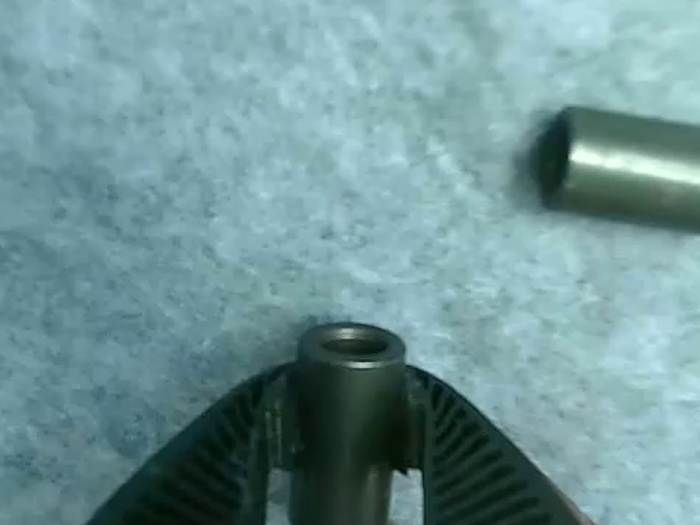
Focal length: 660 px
What is the distance between the camera and the carpet at (116,128)?
Answer:
0.117 m.
Camera-wise, the dull dark grey metal sleeve at (344,436) or the spot at pixel (429,342), which is closer?
Answer:
The dull dark grey metal sleeve at (344,436).
I'd like to know which is nearer the camera: the spot at pixel (231,91) or the spot at pixel (121,387).
Answer:
The spot at pixel (231,91).
How long would a straight line from the dull dark grey metal sleeve at (344,436) to the spot at pixel (508,217) be?
Answer:
0.048 m.
Length of the straight line joining the carpet at (116,128) and the spot at pixel (386,148)?
Answer:
0.047 m.
Tell me how far into the scene the spot at pixel (508,217) sits, measured from the camera.
Answer:
0.119 m.
Find the distance between the spot at pixel (351,336) and the spot at pixel (556,401).
Answer:
0.046 m.
What distance separates the spot at pixel (429,342) from the spot at pixel (231,91)?
Answer:
0.059 m.
